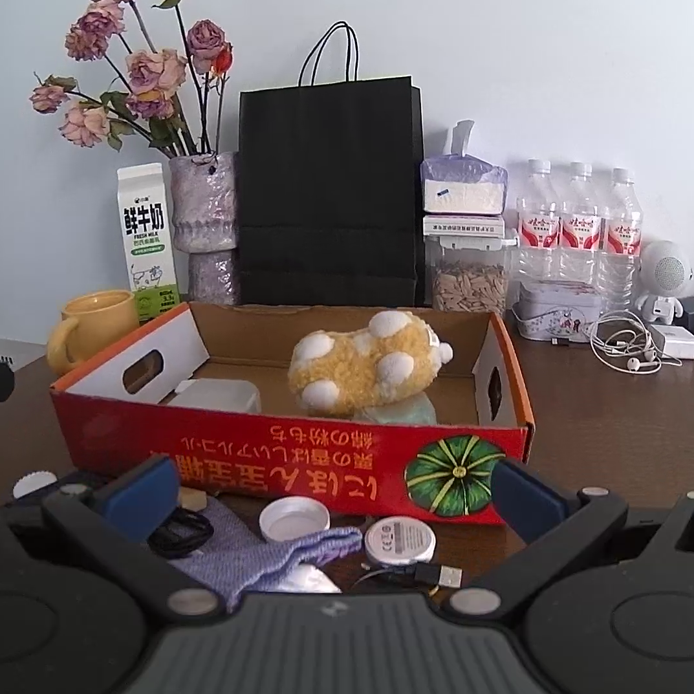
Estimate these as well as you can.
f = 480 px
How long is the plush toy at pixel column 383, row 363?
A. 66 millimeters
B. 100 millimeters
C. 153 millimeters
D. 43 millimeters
B
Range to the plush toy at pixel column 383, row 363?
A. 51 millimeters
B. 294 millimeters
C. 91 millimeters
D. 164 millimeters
B
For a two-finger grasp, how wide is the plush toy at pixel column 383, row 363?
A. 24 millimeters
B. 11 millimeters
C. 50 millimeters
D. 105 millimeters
C
